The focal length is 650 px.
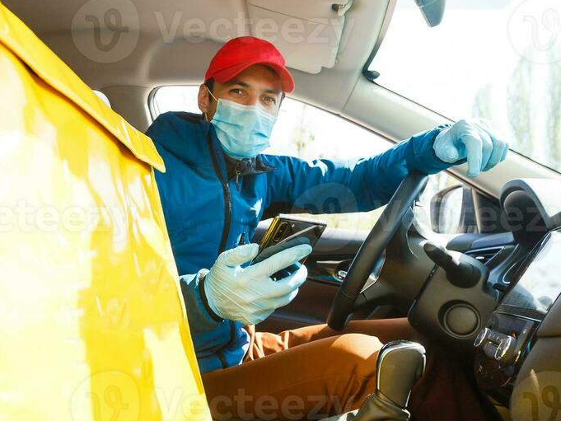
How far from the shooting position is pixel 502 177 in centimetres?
200

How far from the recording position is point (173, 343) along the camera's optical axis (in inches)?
31.4

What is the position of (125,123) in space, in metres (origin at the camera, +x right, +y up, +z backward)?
(-0.20, 0.11, -0.80)

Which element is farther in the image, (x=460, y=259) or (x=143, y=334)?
(x=460, y=259)

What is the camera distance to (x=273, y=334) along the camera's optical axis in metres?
2.06

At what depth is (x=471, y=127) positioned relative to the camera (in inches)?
68.1

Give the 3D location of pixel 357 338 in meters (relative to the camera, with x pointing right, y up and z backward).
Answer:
(0.16, -0.28, -1.45)

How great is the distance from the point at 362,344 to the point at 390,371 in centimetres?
33

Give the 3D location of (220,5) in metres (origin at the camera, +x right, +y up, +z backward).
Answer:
(-0.20, 0.66, -2.12)

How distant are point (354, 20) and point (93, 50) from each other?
3.07ft

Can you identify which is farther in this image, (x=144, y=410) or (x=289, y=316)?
(x=289, y=316)

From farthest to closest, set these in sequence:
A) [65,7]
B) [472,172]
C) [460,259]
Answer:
[65,7] → [472,172] → [460,259]

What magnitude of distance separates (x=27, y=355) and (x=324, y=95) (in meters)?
1.96

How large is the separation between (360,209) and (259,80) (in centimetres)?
51

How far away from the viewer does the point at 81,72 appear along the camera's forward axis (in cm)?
242

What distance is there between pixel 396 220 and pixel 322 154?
0.67 metres

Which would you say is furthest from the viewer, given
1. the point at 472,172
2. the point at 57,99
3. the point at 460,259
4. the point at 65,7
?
the point at 65,7

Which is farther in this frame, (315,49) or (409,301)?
(315,49)

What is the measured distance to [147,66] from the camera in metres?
2.41

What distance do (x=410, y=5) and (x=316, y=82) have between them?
0.45 metres

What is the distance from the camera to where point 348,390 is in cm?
135

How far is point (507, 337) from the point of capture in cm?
118

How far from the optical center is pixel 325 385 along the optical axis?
4.45ft
